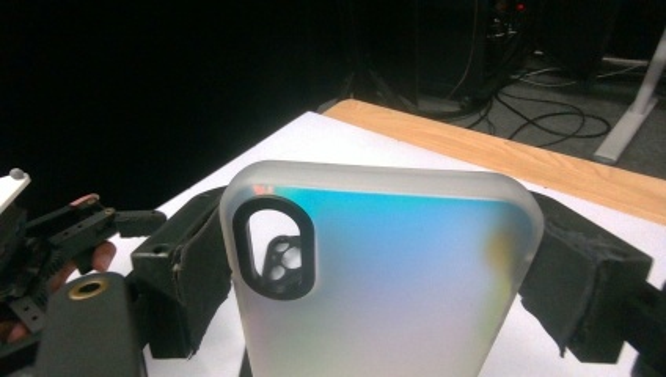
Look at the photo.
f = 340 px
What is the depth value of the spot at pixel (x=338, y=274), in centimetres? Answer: Somewhere near 7.8cm.
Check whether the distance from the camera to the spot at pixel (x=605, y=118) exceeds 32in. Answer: yep
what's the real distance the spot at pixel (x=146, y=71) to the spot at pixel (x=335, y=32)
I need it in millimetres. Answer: My estimate is 835mm.
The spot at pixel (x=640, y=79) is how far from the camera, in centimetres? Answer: It's about 155.1cm away.
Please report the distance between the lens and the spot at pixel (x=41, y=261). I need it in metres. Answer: About 0.245m from the camera.
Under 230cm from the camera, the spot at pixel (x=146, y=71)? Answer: yep
